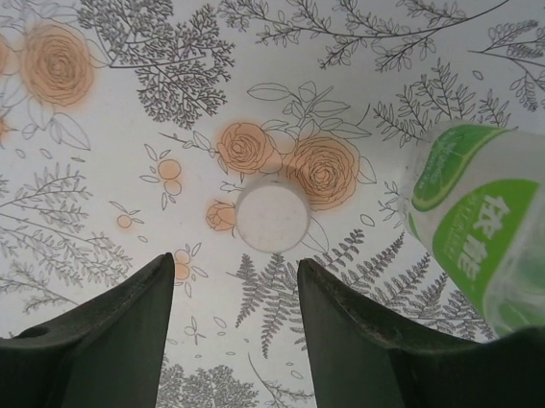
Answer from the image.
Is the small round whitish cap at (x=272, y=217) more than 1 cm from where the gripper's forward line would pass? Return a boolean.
True

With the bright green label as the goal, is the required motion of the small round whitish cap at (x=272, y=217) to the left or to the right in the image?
Right.

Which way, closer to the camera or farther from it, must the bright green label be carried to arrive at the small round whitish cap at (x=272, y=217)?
Farther.

